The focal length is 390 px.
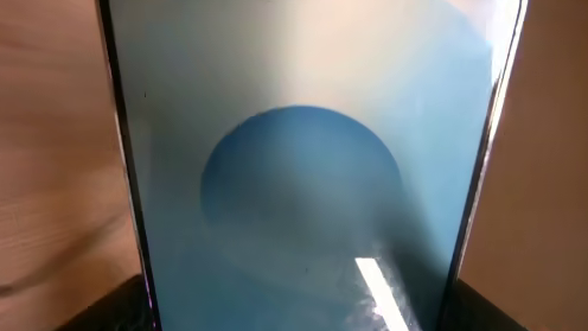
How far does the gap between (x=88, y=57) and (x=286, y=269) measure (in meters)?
0.275

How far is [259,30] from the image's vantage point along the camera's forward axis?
6.5cm

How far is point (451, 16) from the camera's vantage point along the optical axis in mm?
63

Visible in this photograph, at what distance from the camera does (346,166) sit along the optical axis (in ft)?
0.246

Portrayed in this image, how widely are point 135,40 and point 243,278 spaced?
53 millimetres

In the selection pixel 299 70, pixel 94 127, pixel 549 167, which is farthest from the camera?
pixel 549 167

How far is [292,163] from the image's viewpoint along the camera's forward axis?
7.5 centimetres

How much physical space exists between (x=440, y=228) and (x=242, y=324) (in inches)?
1.97

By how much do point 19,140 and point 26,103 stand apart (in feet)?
0.098

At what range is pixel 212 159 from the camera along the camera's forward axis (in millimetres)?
75

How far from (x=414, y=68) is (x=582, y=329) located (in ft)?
3.307

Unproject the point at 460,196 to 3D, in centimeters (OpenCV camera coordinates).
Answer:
(3.3, 0.6, 7.7)

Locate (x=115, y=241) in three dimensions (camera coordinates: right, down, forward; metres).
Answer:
(-0.205, 0.087, 0.443)

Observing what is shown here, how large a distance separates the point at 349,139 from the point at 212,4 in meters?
0.034

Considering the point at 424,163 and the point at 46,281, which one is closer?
the point at 424,163

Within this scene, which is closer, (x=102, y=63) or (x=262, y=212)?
(x=262, y=212)

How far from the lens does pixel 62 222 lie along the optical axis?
35.6 centimetres

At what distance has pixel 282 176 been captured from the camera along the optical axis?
0.249ft

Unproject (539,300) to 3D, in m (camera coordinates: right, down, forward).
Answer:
(0.535, 0.294, 0.829)

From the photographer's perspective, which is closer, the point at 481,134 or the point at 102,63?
the point at 481,134

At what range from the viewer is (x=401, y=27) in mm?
64

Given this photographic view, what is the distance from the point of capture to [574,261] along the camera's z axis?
0.786 meters

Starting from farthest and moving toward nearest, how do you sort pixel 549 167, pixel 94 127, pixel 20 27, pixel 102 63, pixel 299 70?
pixel 549 167, pixel 94 127, pixel 102 63, pixel 20 27, pixel 299 70
